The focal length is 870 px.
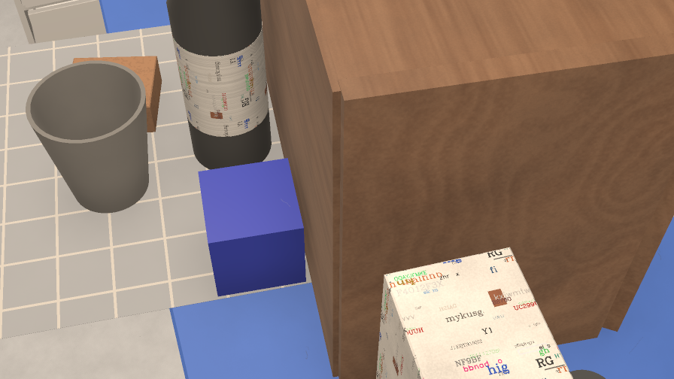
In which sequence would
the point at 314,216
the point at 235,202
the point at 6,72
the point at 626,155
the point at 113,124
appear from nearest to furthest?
the point at 626,155 → the point at 314,216 → the point at 235,202 → the point at 113,124 → the point at 6,72

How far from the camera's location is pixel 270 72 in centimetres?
66.1

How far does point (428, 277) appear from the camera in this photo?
1.269ft

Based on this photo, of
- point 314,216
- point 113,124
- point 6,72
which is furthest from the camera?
point 6,72

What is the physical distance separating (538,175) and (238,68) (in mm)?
237

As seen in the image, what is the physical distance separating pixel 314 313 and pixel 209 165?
14.8cm

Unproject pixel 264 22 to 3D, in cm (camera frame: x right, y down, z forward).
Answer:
(-5.4, -12.3, 64.5)

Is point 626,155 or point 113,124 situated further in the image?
point 113,124

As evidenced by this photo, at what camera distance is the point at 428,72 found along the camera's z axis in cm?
36.2

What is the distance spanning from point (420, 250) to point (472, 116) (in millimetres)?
95

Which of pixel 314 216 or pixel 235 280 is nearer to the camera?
pixel 314 216

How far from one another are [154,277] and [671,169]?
13.21 inches

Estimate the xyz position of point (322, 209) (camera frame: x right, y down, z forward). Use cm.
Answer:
(-0.8, 1.0, 45.7)

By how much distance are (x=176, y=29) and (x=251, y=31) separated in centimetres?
4.8

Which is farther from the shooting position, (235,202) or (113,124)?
(113,124)

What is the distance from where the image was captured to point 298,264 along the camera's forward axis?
57.0 centimetres

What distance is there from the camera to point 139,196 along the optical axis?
629 millimetres

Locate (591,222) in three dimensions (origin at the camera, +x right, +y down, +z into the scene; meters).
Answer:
(0.133, 0.017, 0.456)

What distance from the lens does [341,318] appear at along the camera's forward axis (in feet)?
1.573

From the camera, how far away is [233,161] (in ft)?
2.095

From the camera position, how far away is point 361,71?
363 millimetres

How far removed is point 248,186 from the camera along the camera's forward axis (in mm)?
563

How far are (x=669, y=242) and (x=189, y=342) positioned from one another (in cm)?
33.7
